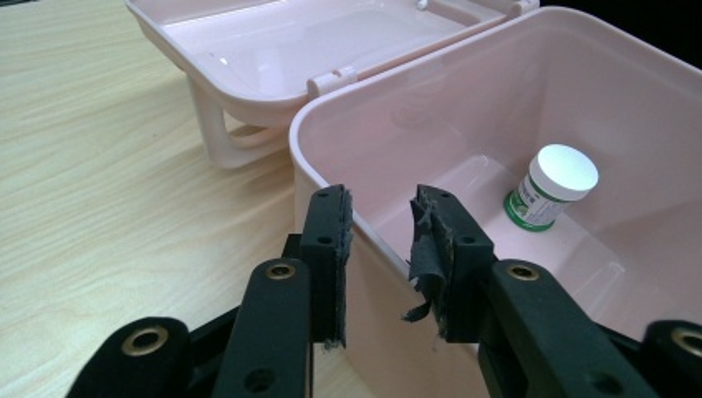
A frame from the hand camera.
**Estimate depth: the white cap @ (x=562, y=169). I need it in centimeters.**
24

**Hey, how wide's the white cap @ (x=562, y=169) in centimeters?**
4

